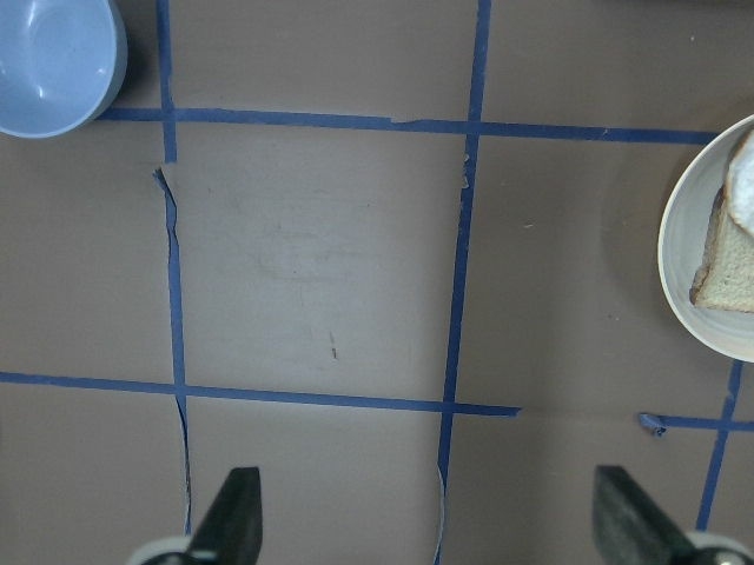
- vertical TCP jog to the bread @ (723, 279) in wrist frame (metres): up by 0.032
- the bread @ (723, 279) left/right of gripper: right
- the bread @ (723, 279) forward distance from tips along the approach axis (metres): 0.269
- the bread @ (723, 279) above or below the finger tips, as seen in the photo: above
